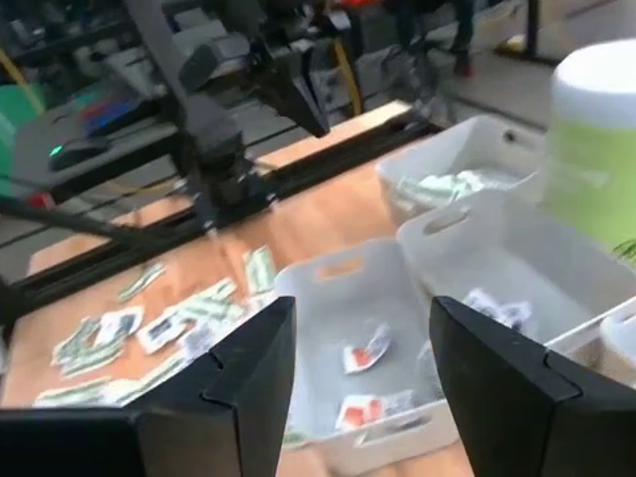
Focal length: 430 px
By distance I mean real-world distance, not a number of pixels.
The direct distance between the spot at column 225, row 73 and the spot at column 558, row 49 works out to 336.4 cm.
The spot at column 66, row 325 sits 59.3 cm from the camera.
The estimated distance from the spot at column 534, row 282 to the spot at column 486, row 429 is 42.4 cm.
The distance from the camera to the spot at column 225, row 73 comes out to 31.9 cm.
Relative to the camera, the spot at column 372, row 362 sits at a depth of 41.8 cm.
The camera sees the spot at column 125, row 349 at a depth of 52.6 cm.
